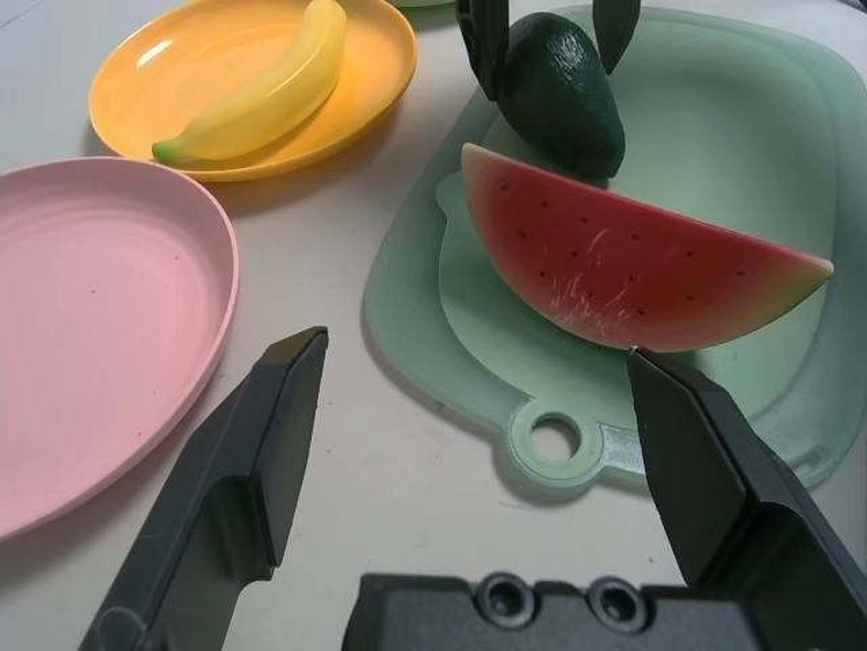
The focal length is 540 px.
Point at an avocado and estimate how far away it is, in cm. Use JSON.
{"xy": [556, 101], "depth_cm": 26.6}
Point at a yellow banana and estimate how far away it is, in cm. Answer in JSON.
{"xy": [285, 95], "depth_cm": 30.0}
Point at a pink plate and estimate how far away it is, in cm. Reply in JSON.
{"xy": [118, 251], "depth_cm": 27.6}
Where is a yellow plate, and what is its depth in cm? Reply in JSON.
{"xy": [203, 48], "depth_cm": 37.4}
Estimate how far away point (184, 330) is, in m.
0.25
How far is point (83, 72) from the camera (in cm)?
37.5
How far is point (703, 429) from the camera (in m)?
0.09
